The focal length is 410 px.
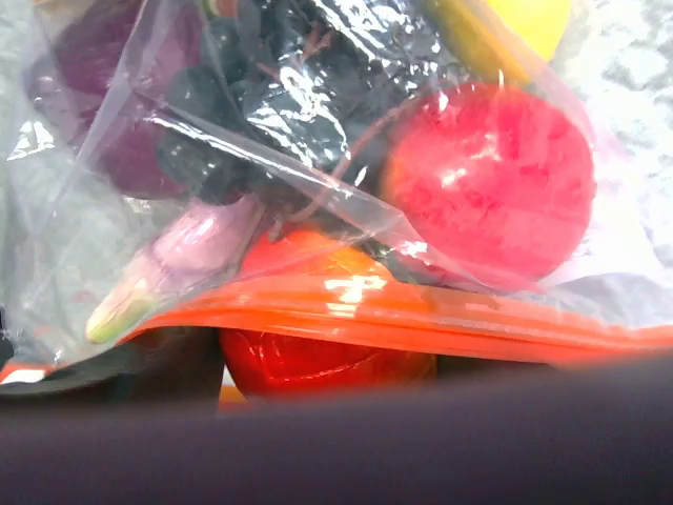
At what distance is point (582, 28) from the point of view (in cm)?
18.7

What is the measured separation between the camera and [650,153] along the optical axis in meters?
0.186

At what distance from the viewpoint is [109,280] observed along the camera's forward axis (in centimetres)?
19.6

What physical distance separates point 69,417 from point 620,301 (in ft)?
0.692

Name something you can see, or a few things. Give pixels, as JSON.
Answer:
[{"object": "red tomato", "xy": [489, 184]}, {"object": "purple eggplant", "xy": [95, 126]}, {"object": "orange-red fruit", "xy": [315, 368]}, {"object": "orange-red zip strip", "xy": [442, 316]}]

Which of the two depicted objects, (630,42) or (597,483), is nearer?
(597,483)

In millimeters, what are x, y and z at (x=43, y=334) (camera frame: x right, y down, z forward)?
(-146, 40, 198)

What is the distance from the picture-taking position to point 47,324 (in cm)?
19.8

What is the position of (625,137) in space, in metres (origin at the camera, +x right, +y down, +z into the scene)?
(0.128, -0.051, 0.186)

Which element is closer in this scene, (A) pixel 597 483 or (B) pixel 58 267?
(A) pixel 597 483

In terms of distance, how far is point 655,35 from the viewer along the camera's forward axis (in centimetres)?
18.6

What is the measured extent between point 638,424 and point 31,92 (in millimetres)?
254

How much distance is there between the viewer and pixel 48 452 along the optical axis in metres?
0.038

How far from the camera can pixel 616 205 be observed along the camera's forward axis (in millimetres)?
186

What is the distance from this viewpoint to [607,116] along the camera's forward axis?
7.34 inches

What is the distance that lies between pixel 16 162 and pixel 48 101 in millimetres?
33

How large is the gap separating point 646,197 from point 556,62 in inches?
2.89
